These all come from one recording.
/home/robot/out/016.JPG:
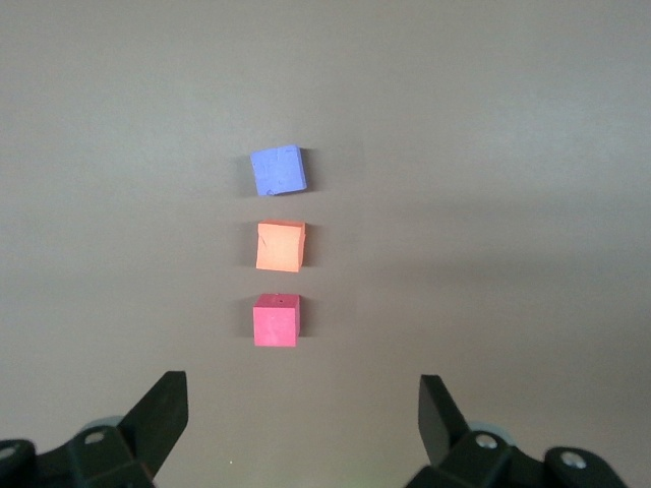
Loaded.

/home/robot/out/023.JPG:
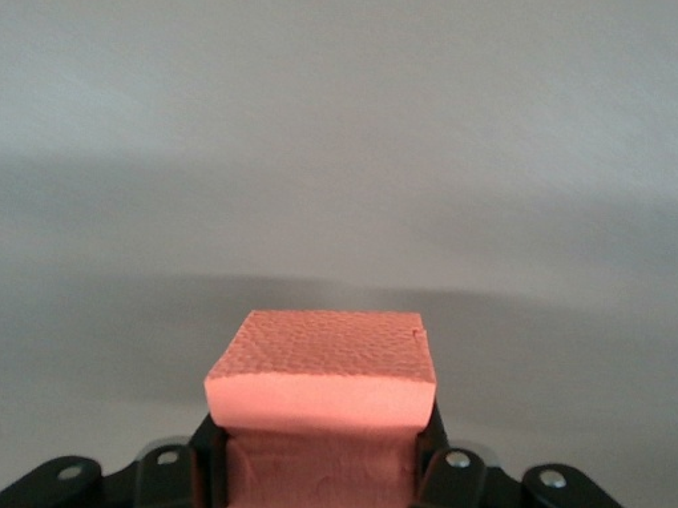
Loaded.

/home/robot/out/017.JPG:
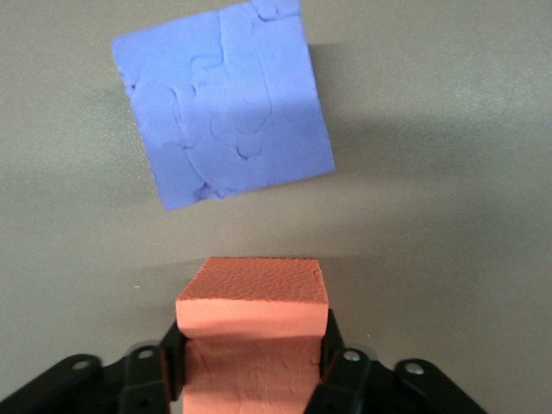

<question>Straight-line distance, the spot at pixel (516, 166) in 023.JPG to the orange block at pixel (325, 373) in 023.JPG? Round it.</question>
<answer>16cm.</answer>
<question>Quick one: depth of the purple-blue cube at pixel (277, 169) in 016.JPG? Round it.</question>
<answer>52cm.</answer>
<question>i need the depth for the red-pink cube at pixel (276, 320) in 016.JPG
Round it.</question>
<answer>56cm.</answer>
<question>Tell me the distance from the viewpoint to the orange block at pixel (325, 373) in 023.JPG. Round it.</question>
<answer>13cm.</answer>
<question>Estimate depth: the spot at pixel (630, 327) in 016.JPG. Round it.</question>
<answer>61cm.</answer>
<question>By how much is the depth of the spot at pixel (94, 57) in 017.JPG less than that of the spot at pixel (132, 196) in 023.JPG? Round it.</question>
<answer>10cm.</answer>
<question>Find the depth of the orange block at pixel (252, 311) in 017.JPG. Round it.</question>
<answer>13cm.</answer>
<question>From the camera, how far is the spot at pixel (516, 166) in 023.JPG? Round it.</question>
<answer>25cm.</answer>
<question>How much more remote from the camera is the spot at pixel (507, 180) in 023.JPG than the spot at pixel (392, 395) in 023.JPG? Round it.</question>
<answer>12cm.</answer>
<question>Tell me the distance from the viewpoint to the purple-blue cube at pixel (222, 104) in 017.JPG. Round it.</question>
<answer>11cm.</answer>
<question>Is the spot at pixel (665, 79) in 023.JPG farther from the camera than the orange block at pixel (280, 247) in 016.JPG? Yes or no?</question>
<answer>No.</answer>
